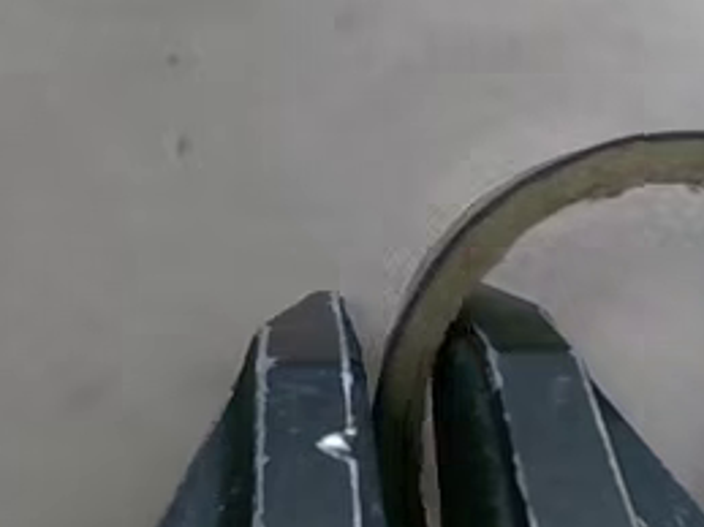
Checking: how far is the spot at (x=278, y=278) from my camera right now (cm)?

The spot at (x=278, y=278) sits about 10.4cm away.

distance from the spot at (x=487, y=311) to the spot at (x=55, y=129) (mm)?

Close to 47mm.

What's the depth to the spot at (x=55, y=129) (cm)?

Roughly 10.5cm from the viewpoint.

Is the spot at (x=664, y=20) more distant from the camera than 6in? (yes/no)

No

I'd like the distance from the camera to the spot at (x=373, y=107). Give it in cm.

About 10.9cm.

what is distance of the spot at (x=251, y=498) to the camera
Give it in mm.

Close to 68mm.

